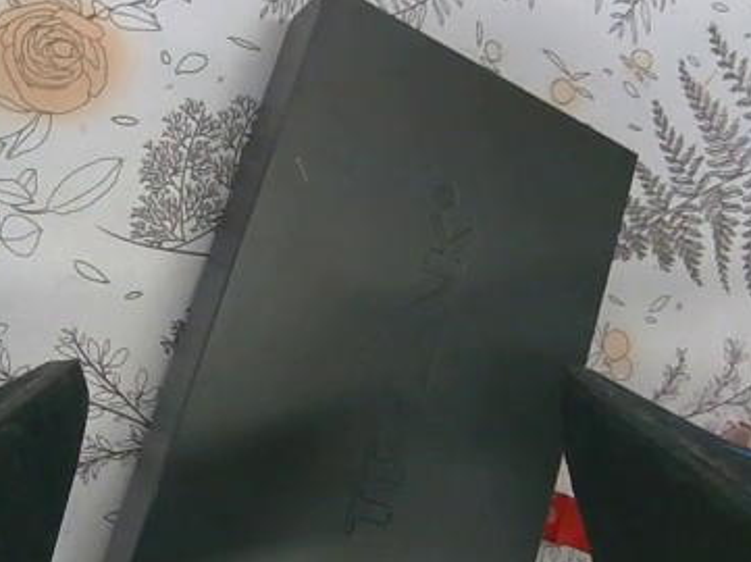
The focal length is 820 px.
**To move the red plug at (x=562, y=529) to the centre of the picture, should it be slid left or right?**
left

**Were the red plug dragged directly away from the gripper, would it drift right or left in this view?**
right

